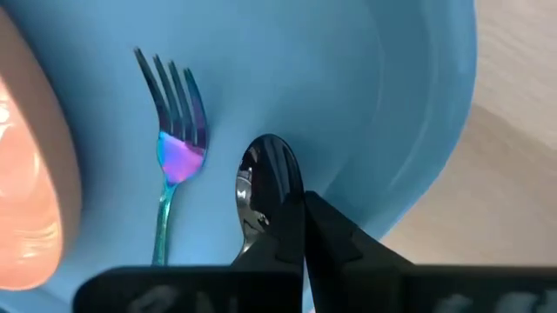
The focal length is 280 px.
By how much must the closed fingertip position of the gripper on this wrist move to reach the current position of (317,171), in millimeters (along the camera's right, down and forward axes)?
(5, -13, 6)

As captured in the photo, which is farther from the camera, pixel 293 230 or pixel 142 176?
pixel 142 176

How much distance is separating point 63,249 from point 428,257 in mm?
171

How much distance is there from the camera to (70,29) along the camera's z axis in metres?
0.120

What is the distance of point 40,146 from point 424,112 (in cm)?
14.6

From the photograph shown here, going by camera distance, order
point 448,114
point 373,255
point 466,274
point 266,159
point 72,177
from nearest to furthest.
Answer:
1. point 466,274
2. point 373,255
3. point 448,114
4. point 266,159
5. point 72,177

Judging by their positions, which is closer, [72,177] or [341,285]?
[341,285]

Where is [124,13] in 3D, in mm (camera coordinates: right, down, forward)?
(-60, -57, 110)

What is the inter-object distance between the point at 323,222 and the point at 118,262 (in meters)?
0.174

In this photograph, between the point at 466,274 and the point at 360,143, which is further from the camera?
the point at 360,143

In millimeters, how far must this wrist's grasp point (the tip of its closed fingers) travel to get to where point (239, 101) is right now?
47

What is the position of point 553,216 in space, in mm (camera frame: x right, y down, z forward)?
(89, 19, 90)

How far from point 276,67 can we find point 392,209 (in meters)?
0.068

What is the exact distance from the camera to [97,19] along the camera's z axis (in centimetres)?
11.5

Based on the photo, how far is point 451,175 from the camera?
95mm

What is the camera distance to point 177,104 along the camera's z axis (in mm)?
119

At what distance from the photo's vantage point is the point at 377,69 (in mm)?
93

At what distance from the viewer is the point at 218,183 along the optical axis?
0.132 metres

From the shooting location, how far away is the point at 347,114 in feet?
0.335

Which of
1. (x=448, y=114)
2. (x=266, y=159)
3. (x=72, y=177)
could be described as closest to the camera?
(x=448, y=114)

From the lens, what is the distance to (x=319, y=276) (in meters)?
0.080

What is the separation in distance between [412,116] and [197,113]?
82mm

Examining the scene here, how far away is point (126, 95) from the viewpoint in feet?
0.417

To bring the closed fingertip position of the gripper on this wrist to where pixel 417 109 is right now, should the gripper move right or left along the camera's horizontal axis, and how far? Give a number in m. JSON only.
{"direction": "right", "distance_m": 0.035}

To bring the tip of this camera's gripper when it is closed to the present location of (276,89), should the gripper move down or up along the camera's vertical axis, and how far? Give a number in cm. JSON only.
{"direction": "up", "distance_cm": 4.3}

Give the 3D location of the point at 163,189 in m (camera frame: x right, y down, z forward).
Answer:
(-0.059, 0.017, 0.146)
